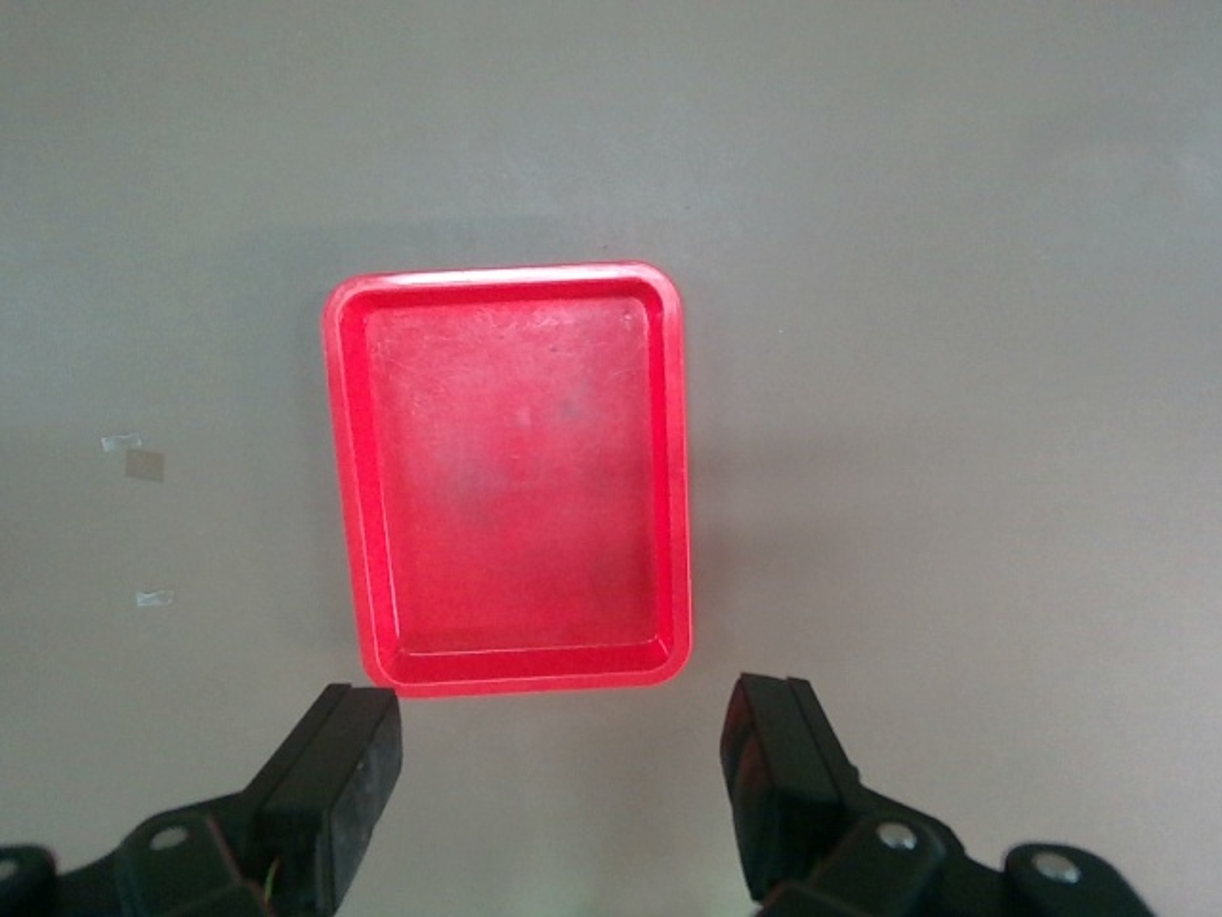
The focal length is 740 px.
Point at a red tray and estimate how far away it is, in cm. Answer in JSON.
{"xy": [506, 402], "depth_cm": 58.1}
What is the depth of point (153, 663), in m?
0.617
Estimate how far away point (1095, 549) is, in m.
0.615
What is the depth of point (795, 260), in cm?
56.8
